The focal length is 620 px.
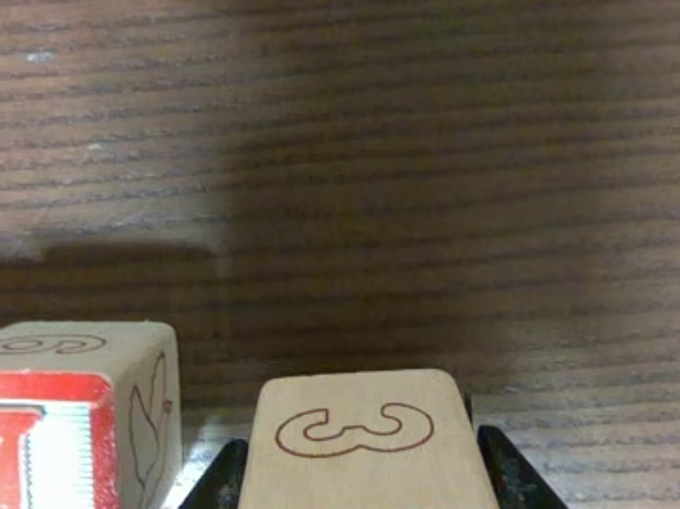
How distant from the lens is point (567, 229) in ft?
0.35

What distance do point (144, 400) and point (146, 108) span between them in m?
0.05

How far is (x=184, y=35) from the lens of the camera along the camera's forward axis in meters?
0.10

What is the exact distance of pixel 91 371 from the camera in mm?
81

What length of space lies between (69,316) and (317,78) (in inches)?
2.41

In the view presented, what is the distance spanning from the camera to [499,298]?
0.11 m

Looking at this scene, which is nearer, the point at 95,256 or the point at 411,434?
the point at 411,434

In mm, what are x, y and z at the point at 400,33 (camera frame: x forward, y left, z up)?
(105, -10, 37)

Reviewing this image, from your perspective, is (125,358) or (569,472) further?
(569,472)

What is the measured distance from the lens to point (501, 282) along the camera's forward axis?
0.11 m

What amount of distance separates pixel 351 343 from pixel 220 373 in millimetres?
24

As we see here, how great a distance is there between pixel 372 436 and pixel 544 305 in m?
0.05

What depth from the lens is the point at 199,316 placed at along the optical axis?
0.11 m

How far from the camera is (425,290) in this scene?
0.11 meters

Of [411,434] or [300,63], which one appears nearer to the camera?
[411,434]

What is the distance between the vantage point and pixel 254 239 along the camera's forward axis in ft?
0.36

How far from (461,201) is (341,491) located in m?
0.06

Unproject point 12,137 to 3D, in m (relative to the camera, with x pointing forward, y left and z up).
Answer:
(0.107, 0.057, 0.020)

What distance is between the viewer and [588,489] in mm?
113

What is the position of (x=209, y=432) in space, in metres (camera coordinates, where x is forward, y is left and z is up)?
(0.113, 0.024, -0.033)

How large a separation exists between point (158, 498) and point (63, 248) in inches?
1.82
